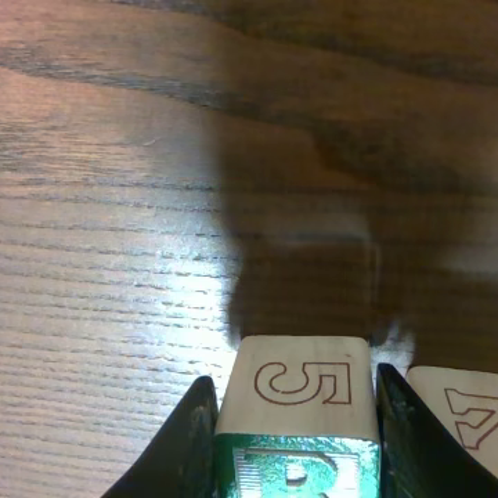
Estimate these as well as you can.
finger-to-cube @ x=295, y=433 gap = 2 centimetres
